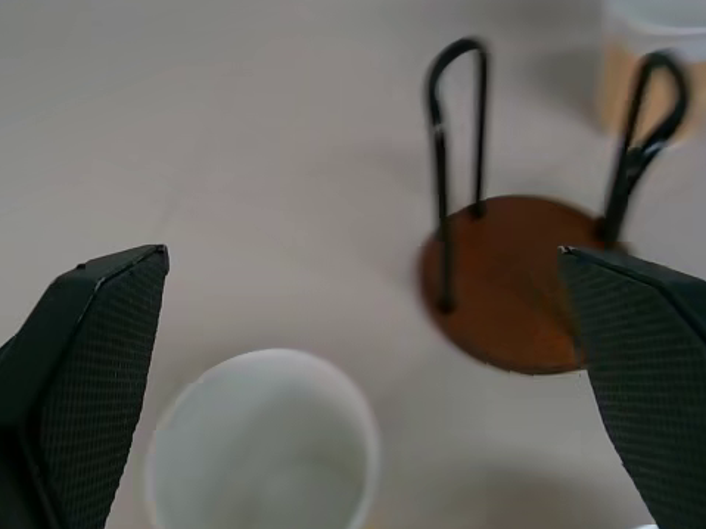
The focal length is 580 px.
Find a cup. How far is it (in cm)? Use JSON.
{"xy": [263, 464], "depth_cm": 24.4}
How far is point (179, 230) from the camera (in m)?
0.359
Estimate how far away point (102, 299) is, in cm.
7.4
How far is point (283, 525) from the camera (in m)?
0.233
